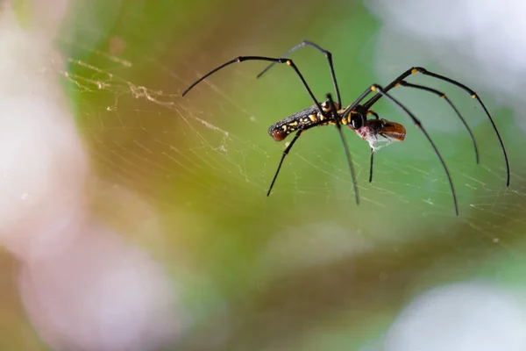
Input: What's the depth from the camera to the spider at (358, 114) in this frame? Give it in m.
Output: 0.187
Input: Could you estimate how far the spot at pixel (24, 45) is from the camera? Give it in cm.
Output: 24.5
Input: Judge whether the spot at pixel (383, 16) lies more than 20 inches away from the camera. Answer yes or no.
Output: No
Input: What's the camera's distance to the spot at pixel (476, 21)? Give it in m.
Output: 0.250
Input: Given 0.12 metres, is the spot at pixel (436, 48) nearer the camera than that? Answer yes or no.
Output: No
